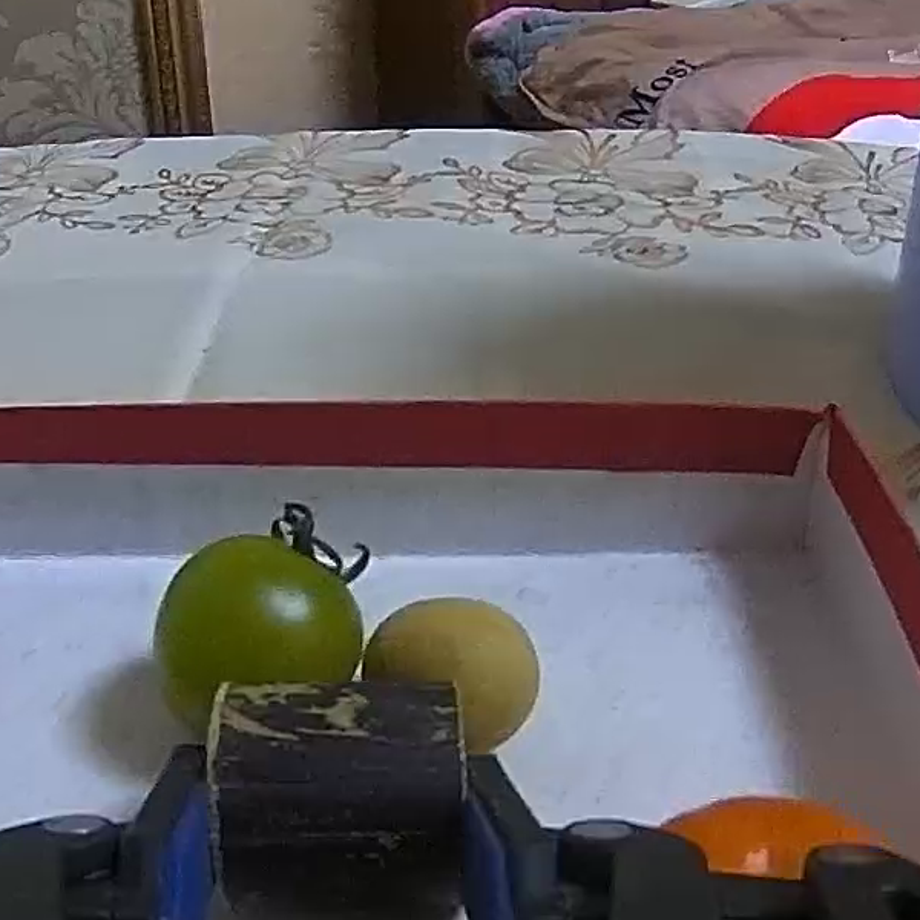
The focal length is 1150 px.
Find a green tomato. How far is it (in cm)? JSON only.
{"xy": [252, 611], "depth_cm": 18.2}
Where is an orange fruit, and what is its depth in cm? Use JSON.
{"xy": [753, 831], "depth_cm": 13.7}
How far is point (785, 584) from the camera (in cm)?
22.2
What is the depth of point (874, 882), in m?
0.081
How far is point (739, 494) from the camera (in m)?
0.226
